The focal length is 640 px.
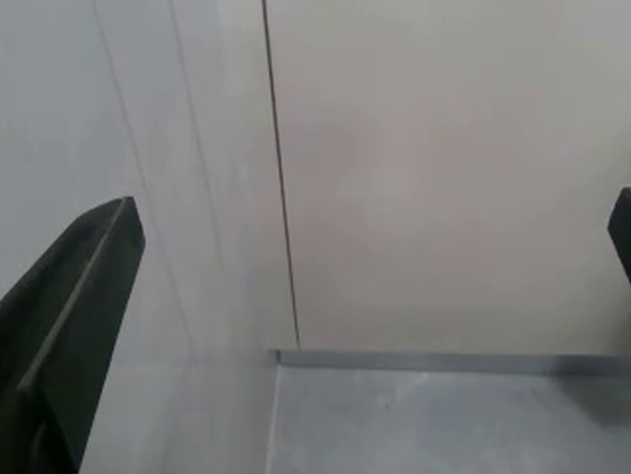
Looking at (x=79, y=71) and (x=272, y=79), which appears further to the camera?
(x=272, y=79)

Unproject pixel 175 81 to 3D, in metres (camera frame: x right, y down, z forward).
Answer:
(-0.081, -0.090, 0.374)

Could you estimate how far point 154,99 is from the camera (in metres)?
0.34

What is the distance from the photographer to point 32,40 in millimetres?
234

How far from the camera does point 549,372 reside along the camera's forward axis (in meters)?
0.82

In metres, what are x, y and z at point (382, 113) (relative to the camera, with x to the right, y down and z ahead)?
(0.052, -0.098, 0.507)

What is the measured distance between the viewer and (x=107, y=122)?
0.29 meters

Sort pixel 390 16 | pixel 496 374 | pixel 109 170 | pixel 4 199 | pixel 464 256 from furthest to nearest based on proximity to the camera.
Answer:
pixel 496 374 > pixel 464 256 > pixel 390 16 > pixel 109 170 > pixel 4 199

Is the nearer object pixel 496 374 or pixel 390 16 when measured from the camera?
pixel 390 16

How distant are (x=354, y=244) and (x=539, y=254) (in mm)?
181

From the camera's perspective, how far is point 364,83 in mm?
483

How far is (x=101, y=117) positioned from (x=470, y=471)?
62.4 centimetres

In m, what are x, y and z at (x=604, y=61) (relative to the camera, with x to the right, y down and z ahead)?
(0.215, -0.130, 0.472)

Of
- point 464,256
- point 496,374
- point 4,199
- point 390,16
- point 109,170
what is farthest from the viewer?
point 496,374

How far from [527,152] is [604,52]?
0.332 ft

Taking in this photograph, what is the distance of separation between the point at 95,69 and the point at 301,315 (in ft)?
1.51

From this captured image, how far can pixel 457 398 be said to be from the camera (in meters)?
0.81

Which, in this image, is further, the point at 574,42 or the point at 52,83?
the point at 574,42

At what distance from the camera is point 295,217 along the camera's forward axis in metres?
0.59

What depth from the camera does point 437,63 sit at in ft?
1.55

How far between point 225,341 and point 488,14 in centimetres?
32.2

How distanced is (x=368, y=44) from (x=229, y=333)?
257 millimetres

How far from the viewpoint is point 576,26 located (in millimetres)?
452
